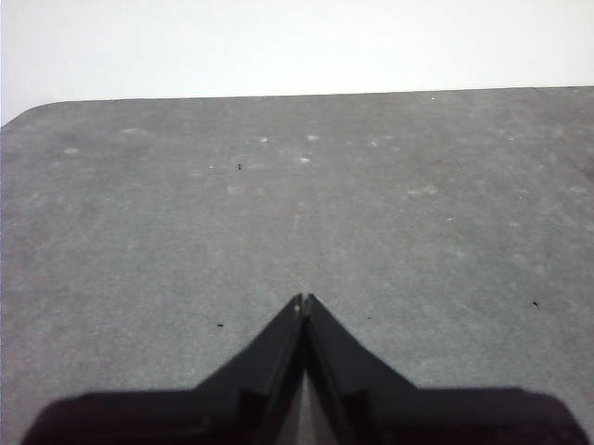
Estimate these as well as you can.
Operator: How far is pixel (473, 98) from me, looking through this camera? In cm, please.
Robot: Approx. 71.1 cm.
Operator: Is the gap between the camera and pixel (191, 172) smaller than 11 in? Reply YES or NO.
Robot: NO.
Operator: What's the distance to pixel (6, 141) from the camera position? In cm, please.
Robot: Approx. 56.1 cm.
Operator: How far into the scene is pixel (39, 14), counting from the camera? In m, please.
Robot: Approx. 0.635 m.
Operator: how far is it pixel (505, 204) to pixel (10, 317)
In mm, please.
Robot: Approx. 426 mm.
